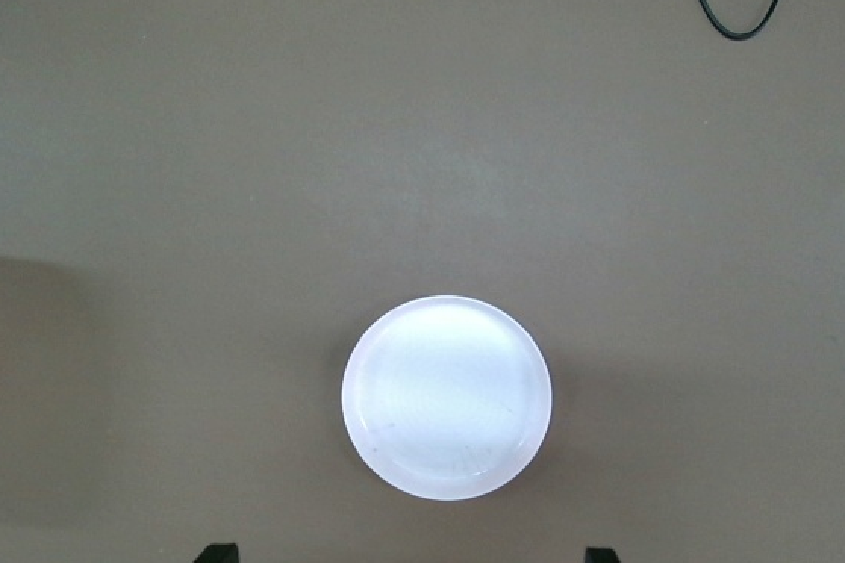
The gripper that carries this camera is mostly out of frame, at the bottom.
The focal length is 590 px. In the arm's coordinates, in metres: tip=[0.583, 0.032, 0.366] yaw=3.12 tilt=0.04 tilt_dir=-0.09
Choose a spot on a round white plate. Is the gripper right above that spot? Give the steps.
Round white plate: at (447, 395)
Where the gripper would land: (458, 369)
Gap right in the picture ≈ -0.011 m
Gap up in the picture ≈ -0.023 m
Picture right, in the arm's axes = (cos(yaw), sin(yaw)) = (cos(3.12), sin(3.12)) = (-1.000, 0.022)
Picture up, in the arm's axes = (-sin(yaw), cos(yaw)) = (-0.022, -1.000)
Move = gap right × picture right + gap up × picture up = -0.011 × (-1.000, 0.022) + (-0.023) × (-0.022, -1.000) = (0.012, 0.023) m
Goal = tip + move = (0.583, 0.032) + (0.012, 0.023) = (0.595, 0.055) m
Distance to move = √(0.012² + 0.023²) = 0.026 m
Lined up (within 0.02 m)? 0.026 ≥ 0.02, so no
